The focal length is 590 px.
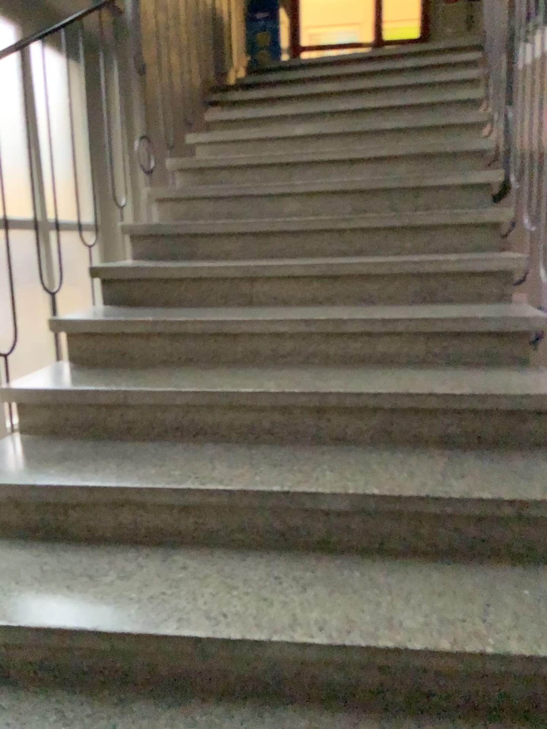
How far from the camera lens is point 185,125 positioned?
3.59 meters

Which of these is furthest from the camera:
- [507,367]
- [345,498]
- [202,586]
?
[507,367]

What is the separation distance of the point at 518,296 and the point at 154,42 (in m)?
2.61

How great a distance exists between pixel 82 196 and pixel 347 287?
1.84 metres

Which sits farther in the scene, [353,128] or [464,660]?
[353,128]

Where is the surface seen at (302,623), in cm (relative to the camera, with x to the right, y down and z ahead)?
(6, 52, 115)

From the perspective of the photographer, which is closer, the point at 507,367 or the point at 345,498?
the point at 345,498

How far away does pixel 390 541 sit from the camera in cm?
139

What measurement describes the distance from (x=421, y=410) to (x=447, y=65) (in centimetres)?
295

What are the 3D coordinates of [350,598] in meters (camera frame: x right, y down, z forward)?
(0.16, 0.50, 1.22)

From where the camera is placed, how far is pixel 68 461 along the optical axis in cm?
159

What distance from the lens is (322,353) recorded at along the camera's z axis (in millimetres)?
1932

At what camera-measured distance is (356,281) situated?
2.23m

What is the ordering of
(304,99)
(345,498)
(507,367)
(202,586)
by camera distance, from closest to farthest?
(202,586) < (345,498) < (507,367) < (304,99)

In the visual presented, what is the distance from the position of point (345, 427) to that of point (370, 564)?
41 centimetres

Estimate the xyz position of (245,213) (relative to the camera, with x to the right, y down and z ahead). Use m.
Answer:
(-0.12, -0.64, 2.67)

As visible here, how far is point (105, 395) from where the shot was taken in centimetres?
176

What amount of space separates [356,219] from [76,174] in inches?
66.5

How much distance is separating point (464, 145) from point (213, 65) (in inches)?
75.2

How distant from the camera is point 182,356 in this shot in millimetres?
1974

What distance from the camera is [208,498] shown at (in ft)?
4.71

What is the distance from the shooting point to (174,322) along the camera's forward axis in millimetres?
2021
